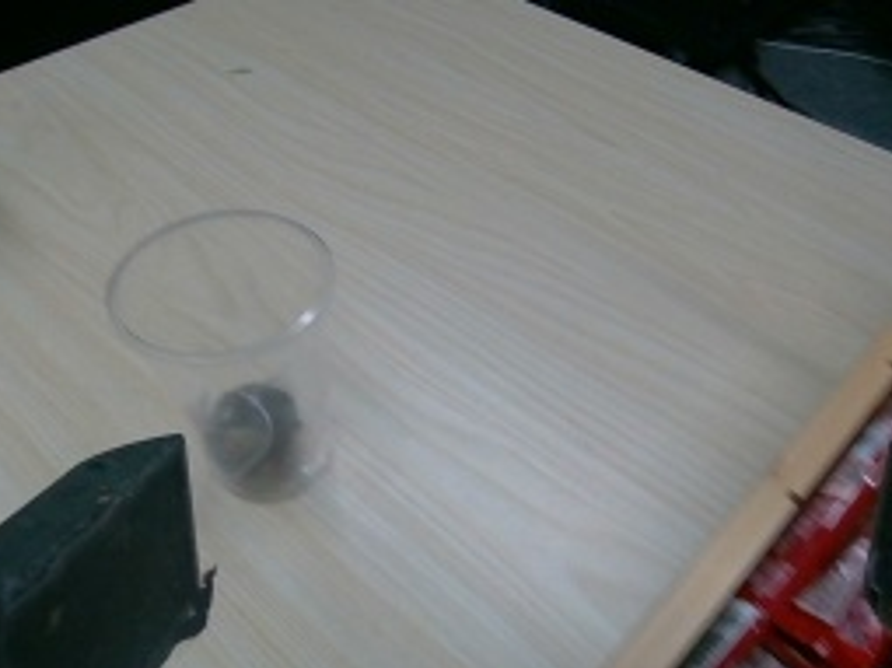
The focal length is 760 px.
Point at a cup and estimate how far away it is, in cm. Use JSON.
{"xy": [222, 285], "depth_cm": 27.8}
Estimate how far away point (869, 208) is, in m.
0.423
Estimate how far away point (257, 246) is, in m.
0.269
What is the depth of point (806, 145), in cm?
46.1
